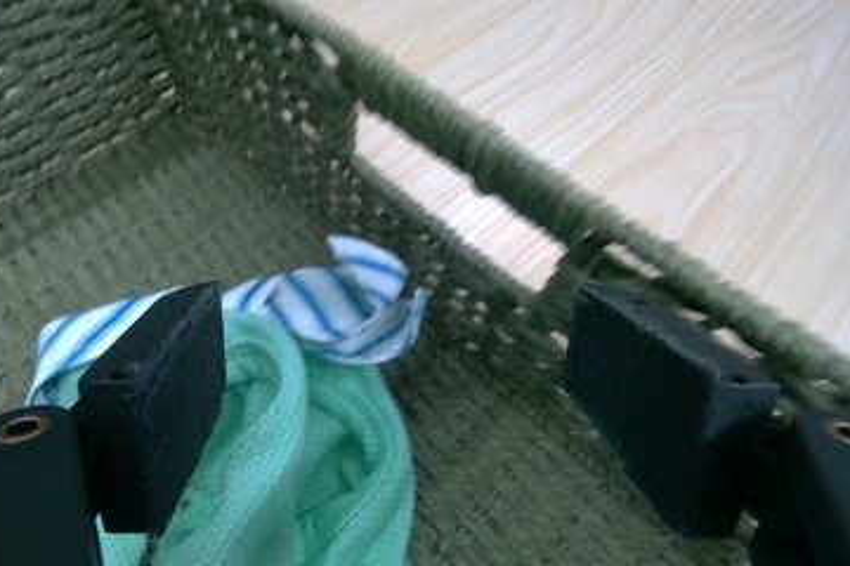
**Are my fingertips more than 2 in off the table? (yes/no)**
yes

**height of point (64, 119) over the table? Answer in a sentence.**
Its height is 1.2 in.

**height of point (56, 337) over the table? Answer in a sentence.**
It's 2.0 in up.

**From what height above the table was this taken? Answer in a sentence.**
The camera is at 8.2 in.

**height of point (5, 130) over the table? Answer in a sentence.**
It's 1.5 in up.

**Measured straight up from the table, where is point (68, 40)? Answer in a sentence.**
It's 2.6 in up.

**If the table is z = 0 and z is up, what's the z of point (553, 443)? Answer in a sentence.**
It's 0.0 in up.

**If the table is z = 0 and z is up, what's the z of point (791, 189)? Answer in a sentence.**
It's 0.0 in up.

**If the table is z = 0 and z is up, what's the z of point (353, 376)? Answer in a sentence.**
Its height is 1.2 in.

